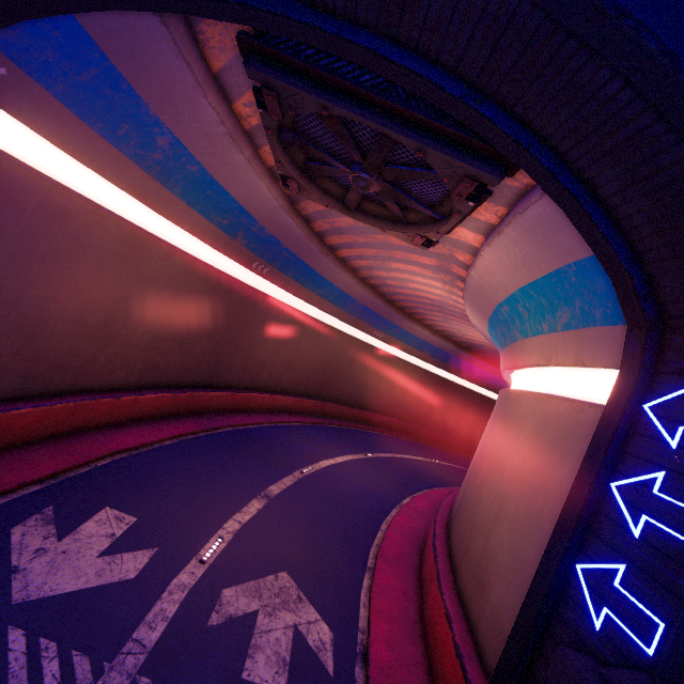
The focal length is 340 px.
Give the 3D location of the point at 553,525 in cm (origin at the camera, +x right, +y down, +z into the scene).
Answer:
(452, 392, 732)

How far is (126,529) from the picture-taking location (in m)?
9.10

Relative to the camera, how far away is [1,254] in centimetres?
842

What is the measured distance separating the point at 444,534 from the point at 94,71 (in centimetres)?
1751

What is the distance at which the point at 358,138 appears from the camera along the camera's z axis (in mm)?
8242

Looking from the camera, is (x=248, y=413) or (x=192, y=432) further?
(x=248, y=413)

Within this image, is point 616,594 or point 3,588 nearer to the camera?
point 616,594

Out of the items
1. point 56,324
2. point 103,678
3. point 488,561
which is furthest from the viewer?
point 56,324

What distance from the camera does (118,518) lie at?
934cm

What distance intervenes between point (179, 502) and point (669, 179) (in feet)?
45.2

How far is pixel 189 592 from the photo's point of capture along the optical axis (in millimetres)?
8047

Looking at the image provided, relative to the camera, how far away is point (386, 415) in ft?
123

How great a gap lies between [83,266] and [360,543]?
1358cm

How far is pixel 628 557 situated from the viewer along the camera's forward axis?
16.2 feet

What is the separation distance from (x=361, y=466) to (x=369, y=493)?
375 cm

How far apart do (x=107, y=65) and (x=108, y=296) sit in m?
7.08

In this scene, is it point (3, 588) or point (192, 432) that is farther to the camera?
point (192, 432)

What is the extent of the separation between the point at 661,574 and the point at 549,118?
658cm

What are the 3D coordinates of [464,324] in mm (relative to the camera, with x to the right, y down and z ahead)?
(9890, -1425, 27641)

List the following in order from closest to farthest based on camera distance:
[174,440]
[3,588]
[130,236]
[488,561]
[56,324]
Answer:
[3,588] < [488,561] < [56,324] < [130,236] < [174,440]

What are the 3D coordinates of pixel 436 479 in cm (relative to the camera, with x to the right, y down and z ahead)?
(727, 1055, 2628)

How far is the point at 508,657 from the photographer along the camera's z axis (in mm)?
5910

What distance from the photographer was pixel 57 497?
9195mm
